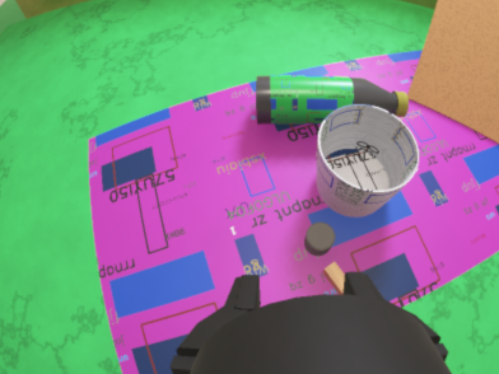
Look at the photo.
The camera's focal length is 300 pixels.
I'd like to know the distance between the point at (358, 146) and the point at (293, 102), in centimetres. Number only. 8
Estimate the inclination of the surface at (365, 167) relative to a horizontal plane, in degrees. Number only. 0
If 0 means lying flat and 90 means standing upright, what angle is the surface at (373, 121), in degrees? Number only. 86
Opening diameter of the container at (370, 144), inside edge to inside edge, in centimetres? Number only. 9
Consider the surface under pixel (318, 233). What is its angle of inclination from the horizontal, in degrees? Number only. 0
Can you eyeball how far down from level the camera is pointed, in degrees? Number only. 63
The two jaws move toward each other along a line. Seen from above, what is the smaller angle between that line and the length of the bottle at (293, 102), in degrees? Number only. 0
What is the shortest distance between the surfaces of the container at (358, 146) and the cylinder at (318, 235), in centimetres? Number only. 2
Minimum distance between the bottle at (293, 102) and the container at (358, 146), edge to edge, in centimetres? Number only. 2
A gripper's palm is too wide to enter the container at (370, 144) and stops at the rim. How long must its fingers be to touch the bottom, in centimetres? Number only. 6
